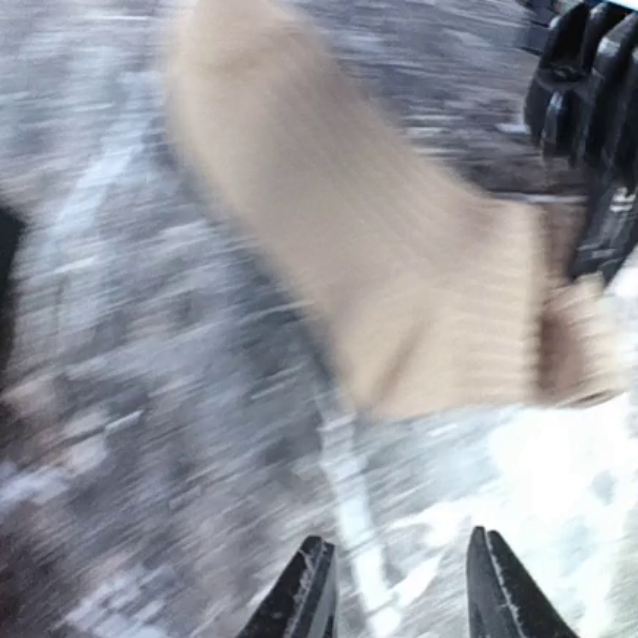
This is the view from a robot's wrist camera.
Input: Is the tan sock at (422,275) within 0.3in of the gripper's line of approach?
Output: Nope
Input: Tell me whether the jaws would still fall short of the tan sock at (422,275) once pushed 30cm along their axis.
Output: Nope
